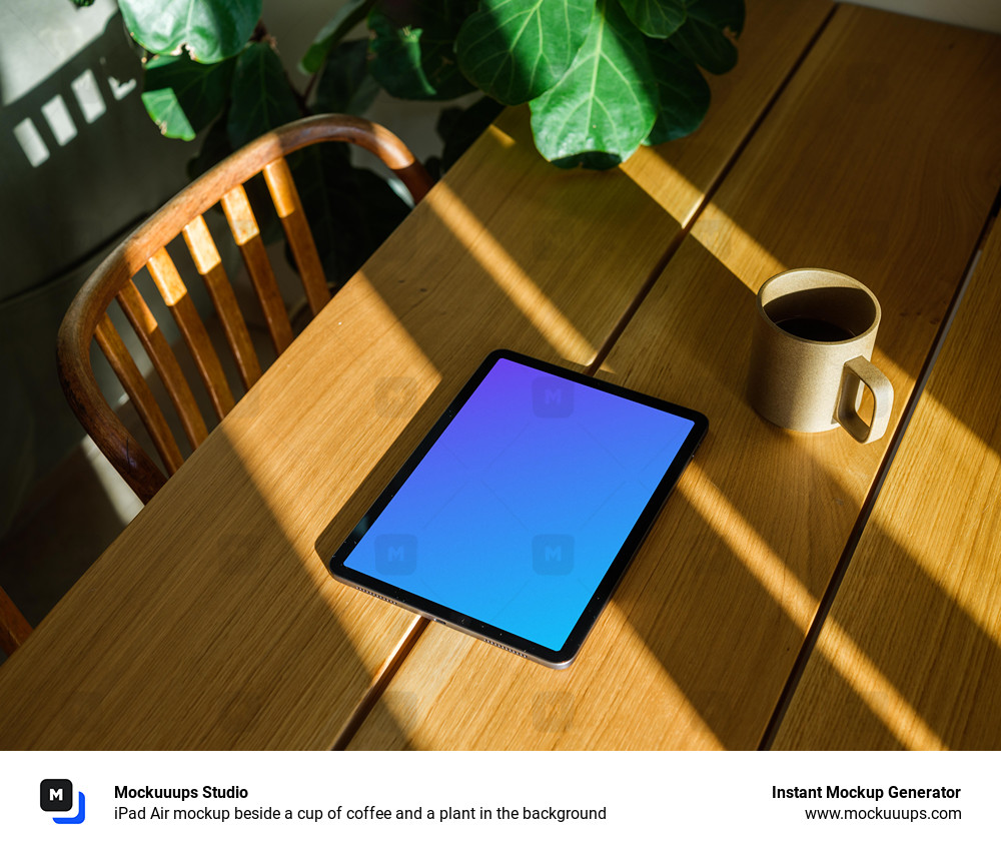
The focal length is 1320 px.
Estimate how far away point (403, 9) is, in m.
1.31
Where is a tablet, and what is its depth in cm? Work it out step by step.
Position in the image: (522, 507)
Edges: (386, 600), (675, 404)
Apparent size = √((675 − 386)² + (600 − 404)²) = 349 px
Physical size ≈ 26.2 cm
Depth = focal length × physical size ÷ apparent size = 1320 × 26.2 ÷ 349 = 99.1 cm
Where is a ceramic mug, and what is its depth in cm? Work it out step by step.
Position in the image: (818, 353)
Edges: (796, 269), (856, 440)
Apparent size = √((856 − 796)² + (440 − 269)²) = 181 px
Physical size ≈ 13.6 cm
Depth = focal length × physical size ÷ apparent size = 1320 × 13.6 ÷ 181 = 99.2 cm
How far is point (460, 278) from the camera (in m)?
1.17
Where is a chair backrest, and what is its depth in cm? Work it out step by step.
Position in the image: (217, 286)
Edges: (91, 434), (346, 115)
Apparent size = √((346 − 91)² + (434 − 115)²) = 408 px
Physical size ≈ 37.8 cm
Depth = focal length × physical size ÷ apparent size = 1320 × 37.8 ÷ 408 = 122.3 cm
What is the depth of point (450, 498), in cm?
100.3
